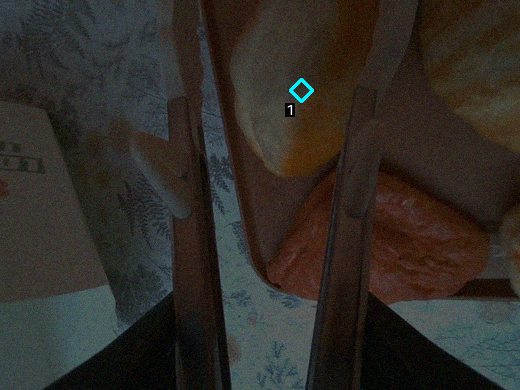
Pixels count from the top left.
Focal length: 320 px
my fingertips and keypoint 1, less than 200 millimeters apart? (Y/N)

Y

